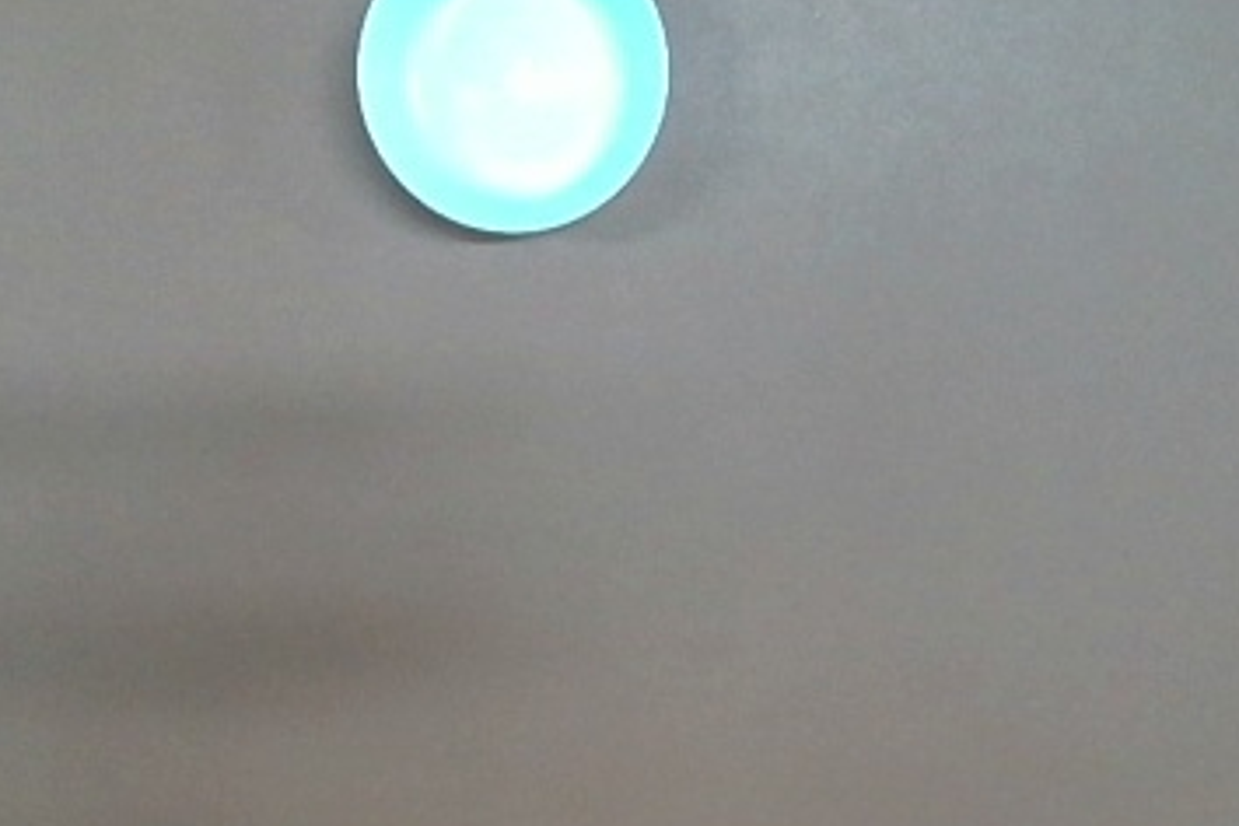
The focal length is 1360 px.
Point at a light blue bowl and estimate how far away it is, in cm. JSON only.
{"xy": [512, 33], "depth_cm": 55.6}
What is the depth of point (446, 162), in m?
0.565
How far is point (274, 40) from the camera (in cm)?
55.7
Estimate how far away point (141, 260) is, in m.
0.578
